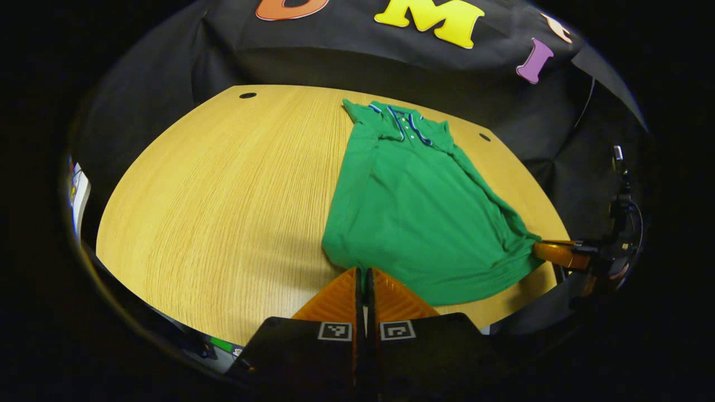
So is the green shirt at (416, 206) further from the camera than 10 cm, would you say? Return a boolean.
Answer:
true
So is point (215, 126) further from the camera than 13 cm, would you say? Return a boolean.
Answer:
true
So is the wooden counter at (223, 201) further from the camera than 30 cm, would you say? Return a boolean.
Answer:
false
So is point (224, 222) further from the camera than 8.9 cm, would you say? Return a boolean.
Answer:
true
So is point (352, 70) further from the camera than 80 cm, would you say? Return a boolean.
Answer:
false
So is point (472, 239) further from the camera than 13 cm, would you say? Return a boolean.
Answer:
true
